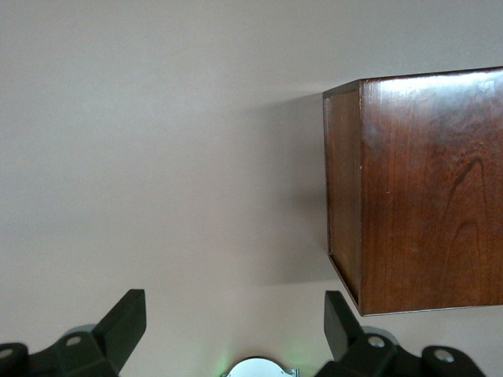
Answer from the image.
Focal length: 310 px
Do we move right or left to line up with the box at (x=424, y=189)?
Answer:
Right
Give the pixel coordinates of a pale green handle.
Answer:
Not visible
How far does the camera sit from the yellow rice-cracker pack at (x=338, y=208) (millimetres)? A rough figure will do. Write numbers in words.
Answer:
Not visible
